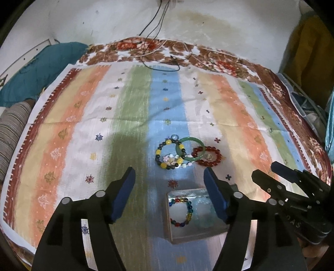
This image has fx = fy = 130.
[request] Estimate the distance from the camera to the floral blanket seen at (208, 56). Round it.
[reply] approximately 0.72 m
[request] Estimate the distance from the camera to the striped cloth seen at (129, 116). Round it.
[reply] approximately 0.36 m
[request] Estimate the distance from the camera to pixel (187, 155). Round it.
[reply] approximately 0.32 m
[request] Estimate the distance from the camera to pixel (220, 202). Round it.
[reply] approximately 0.07 m
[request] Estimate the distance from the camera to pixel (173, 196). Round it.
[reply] approximately 0.23 m
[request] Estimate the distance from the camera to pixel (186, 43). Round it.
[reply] approximately 0.72 m
